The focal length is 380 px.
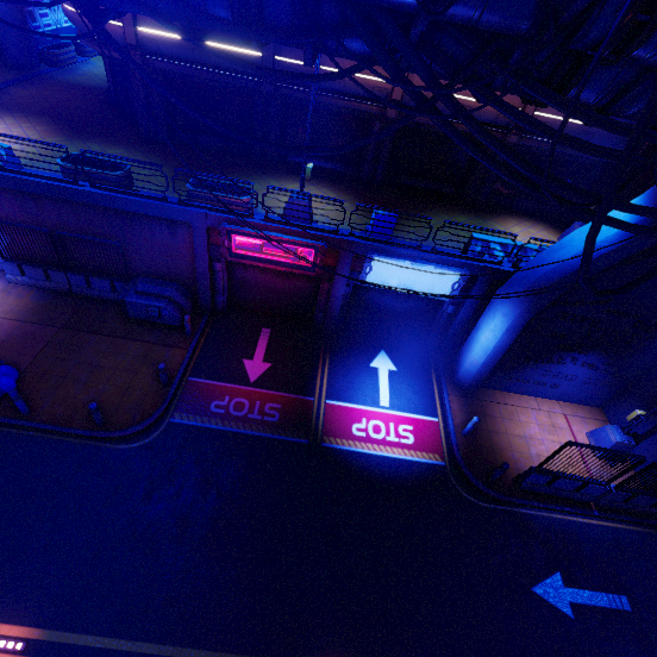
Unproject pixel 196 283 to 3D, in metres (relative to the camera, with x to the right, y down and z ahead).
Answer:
(-5.40, -1.84, 15.60)

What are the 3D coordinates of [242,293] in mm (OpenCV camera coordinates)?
(-3755, -1530, 16532)

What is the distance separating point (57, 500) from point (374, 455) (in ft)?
30.8

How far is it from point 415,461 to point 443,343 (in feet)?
18.0

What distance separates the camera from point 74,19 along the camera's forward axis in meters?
14.5

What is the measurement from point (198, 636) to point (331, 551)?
12.3 feet

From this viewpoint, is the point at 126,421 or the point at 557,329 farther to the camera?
the point at 557,329

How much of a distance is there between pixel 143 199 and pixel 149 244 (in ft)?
6.50

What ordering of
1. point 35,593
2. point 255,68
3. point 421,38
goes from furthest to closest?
point 35,593 > point 255,68 > point 421,38

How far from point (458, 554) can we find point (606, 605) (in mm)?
4300

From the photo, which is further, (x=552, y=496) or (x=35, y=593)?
(x=552, y=496)

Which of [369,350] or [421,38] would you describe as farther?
[369,350]

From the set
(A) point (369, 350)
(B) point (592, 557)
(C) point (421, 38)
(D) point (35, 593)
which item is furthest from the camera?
(A) point (369, 350)

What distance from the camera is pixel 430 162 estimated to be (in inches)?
689

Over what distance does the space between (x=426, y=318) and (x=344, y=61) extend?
1049 centimetres

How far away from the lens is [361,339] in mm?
16857

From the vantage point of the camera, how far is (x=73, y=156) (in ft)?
40.3

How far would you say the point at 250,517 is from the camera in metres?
10.9

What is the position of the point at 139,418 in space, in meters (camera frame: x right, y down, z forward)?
(-6.12, 2.91, 12.29)

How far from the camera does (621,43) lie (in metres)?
4.87

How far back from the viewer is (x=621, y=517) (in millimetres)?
12731

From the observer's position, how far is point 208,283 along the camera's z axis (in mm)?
15171

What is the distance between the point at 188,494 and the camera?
1110 cm
